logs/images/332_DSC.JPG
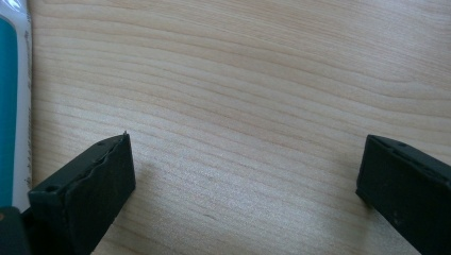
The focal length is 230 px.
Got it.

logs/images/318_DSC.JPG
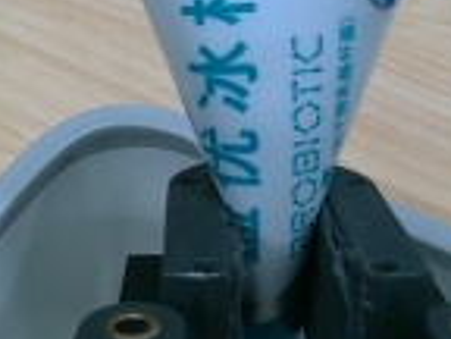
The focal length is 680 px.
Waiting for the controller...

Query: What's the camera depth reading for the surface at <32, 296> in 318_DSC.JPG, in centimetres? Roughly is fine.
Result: approx. 15 centimetres
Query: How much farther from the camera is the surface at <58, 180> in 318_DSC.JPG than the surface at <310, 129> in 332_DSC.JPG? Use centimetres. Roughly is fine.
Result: 3 centimetres
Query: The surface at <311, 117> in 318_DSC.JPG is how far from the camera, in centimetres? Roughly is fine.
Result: approx. 8 centimetres
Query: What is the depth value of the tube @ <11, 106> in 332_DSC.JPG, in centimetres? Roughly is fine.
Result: approx. 9 centimetres
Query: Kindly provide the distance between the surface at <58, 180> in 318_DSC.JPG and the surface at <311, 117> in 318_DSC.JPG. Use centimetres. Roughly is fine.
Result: approx. 8 centimetres
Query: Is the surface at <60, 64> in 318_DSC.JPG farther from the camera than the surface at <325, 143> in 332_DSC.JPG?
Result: yes
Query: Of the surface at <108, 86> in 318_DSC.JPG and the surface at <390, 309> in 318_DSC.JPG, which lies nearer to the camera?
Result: the surface at <390, 309> in 318_DSC.JPG
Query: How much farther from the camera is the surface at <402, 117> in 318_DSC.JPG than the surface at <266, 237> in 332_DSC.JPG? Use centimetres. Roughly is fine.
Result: 20 centimetres
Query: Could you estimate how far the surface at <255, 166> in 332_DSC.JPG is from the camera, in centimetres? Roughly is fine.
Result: approx. 10 centimetres
